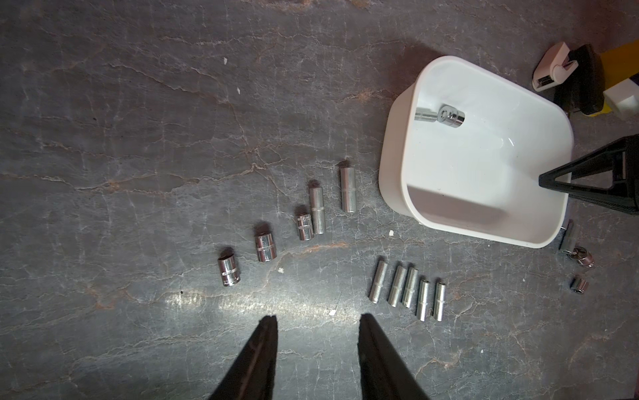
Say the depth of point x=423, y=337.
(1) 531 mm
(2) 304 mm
2

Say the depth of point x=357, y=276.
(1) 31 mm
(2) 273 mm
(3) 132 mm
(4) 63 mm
2

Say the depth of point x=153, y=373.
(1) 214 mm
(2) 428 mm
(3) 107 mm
1

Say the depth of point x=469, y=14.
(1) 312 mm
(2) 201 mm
1

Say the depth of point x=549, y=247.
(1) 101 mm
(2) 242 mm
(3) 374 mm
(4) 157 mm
3

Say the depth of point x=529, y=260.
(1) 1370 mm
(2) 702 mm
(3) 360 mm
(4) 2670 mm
3

